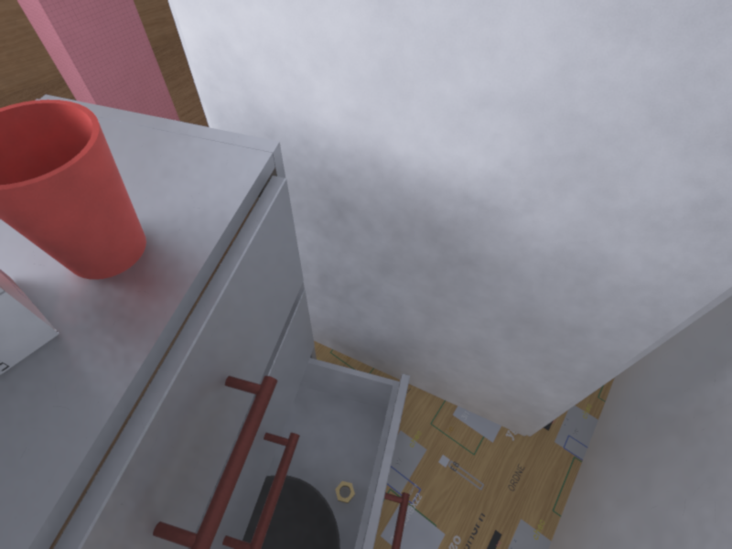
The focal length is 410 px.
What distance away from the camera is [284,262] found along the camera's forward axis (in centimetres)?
36.7

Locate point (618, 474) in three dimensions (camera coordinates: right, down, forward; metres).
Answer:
(0.325, 0.258, 0.531)

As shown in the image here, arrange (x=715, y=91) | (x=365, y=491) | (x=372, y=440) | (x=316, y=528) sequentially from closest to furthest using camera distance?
(x=715, y=91), (x=316, y=528), (x=365, y=491), (x=372, y=440)

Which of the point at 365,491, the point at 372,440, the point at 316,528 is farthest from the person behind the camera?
the point at 372,440

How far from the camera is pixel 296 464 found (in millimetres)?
637

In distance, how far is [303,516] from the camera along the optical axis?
58.9cm

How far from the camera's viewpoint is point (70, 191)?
0.192 metres

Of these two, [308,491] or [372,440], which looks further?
[372,440]

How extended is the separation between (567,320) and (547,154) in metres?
0.199

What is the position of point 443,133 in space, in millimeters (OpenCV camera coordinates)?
(60, -110, 322)

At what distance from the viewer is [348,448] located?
652 mm

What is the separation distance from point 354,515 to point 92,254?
1.760 feet

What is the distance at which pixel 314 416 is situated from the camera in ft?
2.227

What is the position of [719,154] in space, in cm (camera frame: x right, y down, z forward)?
(21.5, -7.3, 25.0)

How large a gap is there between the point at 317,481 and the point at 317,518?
0.054 m

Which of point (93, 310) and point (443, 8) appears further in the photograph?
point (443, 8)

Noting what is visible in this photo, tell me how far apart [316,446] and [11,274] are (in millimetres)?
506

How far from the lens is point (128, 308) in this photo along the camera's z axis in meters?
0.236

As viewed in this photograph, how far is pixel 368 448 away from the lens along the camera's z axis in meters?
0.653

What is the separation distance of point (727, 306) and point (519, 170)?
40.6 cm

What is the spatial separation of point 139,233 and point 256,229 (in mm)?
74

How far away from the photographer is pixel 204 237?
0.879ft

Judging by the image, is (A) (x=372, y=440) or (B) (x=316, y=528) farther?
(A) (x=372, y=440)
